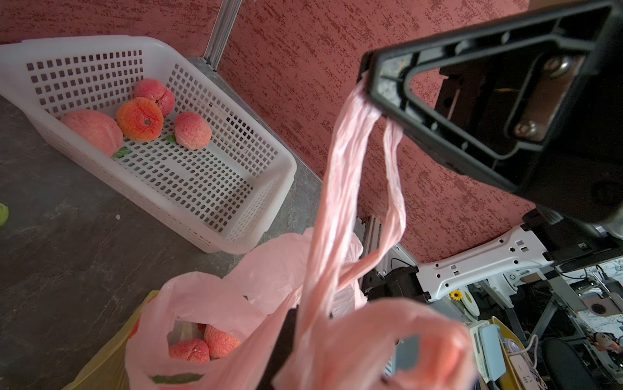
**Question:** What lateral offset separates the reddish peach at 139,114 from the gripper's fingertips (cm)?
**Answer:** left by 27.0 cm

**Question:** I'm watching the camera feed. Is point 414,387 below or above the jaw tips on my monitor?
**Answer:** below

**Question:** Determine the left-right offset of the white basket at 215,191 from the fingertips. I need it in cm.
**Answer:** left by 18.4 cm

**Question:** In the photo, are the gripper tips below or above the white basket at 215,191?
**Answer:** below

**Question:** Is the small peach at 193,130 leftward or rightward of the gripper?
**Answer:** left

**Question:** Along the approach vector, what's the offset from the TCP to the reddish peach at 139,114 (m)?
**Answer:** around 0.302 m

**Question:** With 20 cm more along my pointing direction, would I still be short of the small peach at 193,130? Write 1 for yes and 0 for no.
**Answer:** 1

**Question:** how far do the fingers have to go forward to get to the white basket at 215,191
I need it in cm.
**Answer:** around 32.2 cm

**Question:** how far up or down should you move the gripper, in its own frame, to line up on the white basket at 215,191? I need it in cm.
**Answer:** down by 10.2 cm

